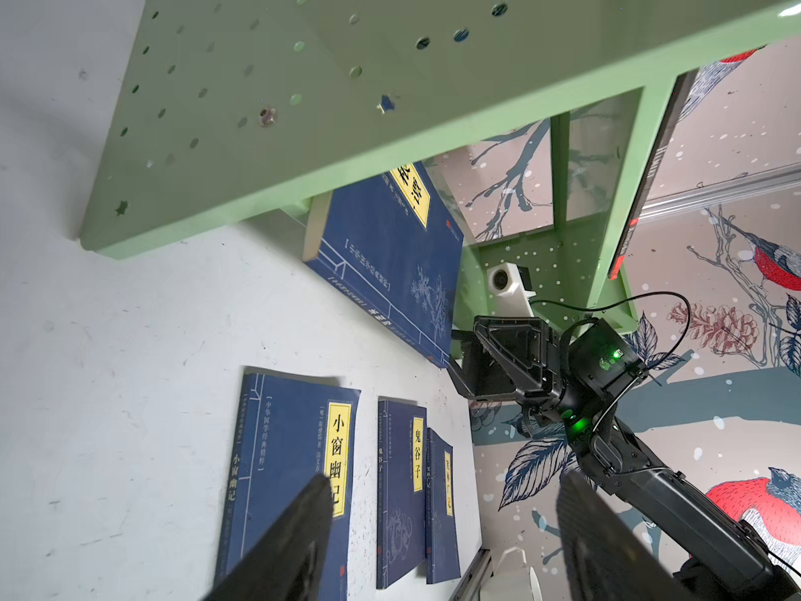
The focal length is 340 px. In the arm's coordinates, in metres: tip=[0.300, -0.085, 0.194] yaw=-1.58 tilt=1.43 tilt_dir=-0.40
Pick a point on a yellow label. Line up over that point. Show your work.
Yellow label: at (341, 409)
Where the gripper would land: (22, 528)
Gap right in the picture: about 0.173 m
Gap up in the picture: about 0.110 m
Picture right, in the arm's axes = (cos(yaw), sin(yaw)) = (cos(-1.58), sin(-1.58)) = (-0.009, -1.000)
Picture up, in the arm's axes = (-sin(yaw), cos(yaw)) = (1.000, -0.009)
Move = gap right * picture right + gap up * picture up = 0.173 * (-0.009, -1.000) + 0.110 * (1.000, -0.009) = (0.108, -0.174) m
Target = tip + move = (0.300, -0.085) + (0.108, -0.174) = (0.408, -0.259) m
Distance to move = sqrt(0.108^2 + (-0.174)^2) = 0.205 m
Lined up before moving (within 0.02 m)? 0.205 >= 0.02, so no
